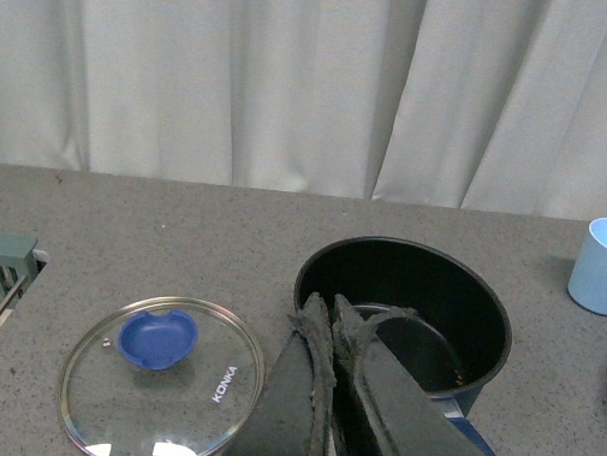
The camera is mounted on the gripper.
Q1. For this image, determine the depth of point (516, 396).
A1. approximately 43.5 cm

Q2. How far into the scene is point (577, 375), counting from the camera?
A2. approximately 46.4 cm

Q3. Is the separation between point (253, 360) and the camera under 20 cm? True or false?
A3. false

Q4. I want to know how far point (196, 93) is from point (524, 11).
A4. approximately 39.6 cm

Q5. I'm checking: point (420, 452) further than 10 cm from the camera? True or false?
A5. false

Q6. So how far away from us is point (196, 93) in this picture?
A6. approximately 59.7 cm

